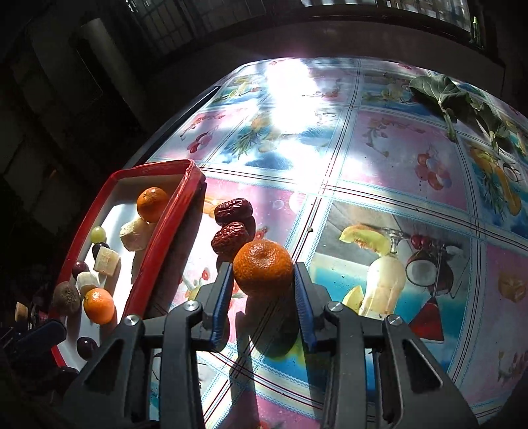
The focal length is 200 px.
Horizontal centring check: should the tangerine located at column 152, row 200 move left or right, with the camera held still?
right

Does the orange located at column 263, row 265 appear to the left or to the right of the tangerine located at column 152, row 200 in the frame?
right

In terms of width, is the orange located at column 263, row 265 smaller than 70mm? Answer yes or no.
yes

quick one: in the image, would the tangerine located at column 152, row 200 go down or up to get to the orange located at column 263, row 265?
down

